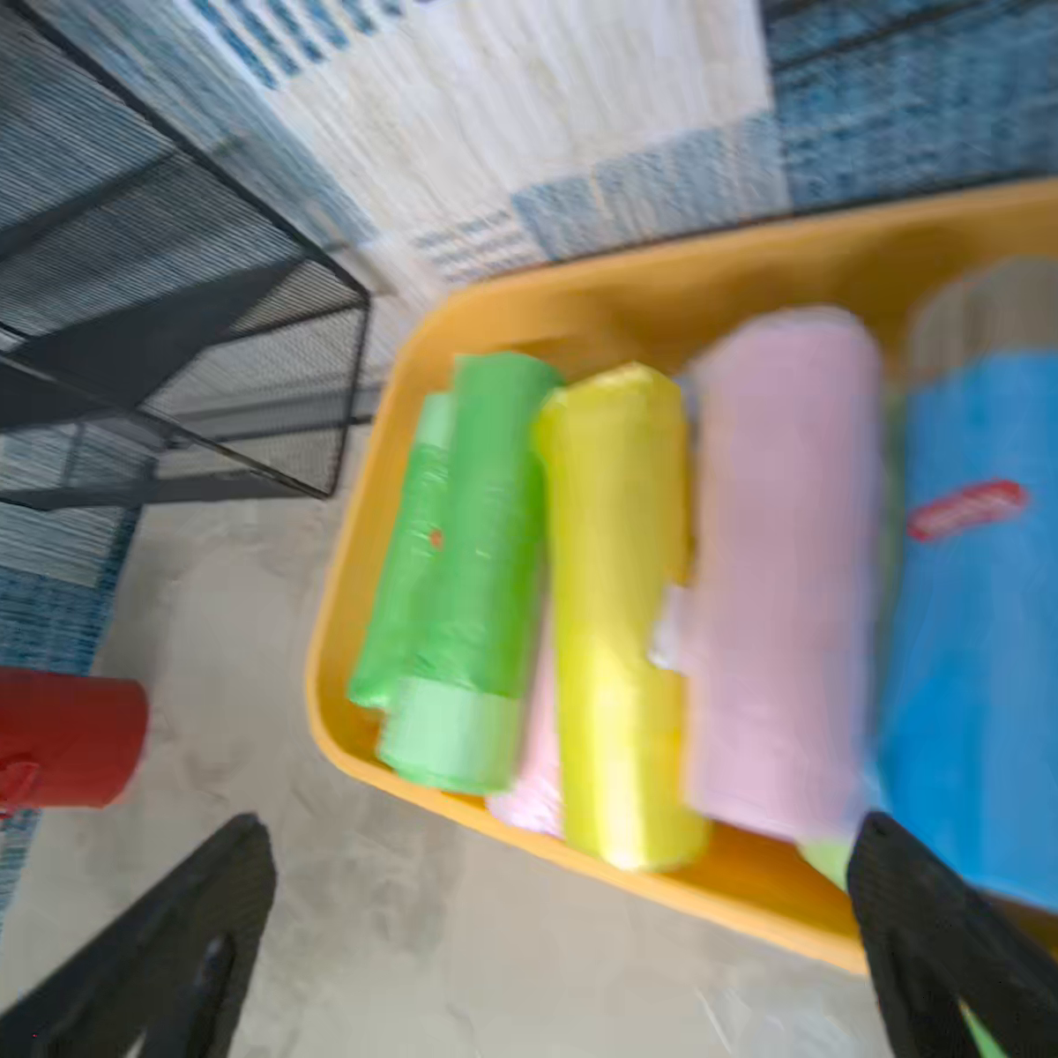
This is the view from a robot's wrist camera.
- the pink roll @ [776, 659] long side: 5.3 in.
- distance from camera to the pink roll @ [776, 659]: 6.1 in.
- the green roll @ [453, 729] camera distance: 7.9 in.
